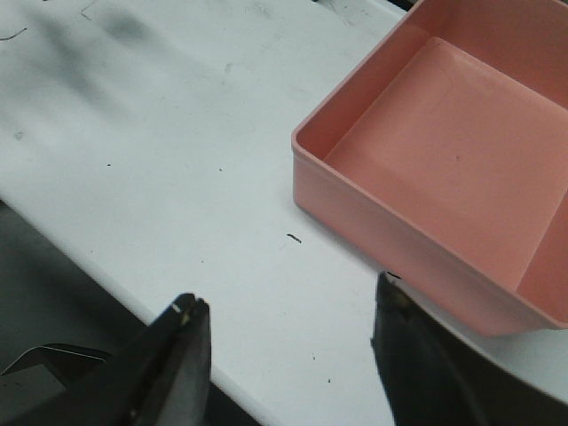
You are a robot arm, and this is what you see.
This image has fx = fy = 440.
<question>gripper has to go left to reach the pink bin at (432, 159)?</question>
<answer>No</answer>
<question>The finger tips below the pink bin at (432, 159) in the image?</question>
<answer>Yes.</answer>
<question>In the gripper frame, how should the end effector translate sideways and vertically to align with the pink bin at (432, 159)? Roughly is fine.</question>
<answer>It's 6 inches right and 2 inches down in the gripper's frame.</answer>
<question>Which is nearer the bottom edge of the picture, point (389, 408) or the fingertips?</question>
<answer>Point (389, 408) is nearer the bottom of the picture than the fingertips.</answer>
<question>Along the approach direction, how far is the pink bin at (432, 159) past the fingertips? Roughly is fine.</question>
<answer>Roughly 14 inches ahead of the tips.</answer>
